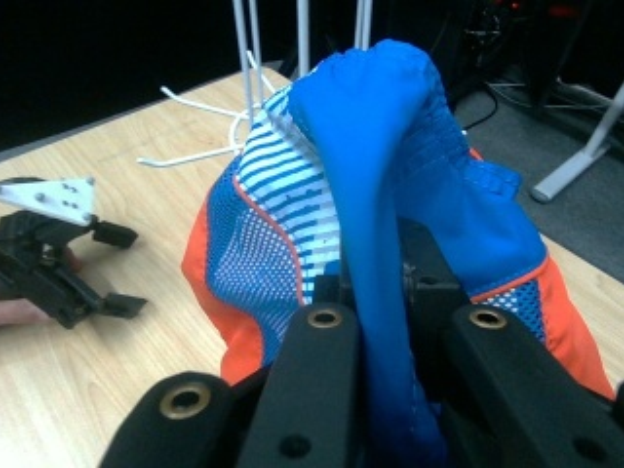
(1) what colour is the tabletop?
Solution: it's a light wood colour.
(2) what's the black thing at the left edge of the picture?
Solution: another robot gripper
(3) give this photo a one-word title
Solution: grasping
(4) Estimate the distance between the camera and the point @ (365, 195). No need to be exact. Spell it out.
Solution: eight centimetres
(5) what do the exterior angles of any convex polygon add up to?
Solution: 360 degrees
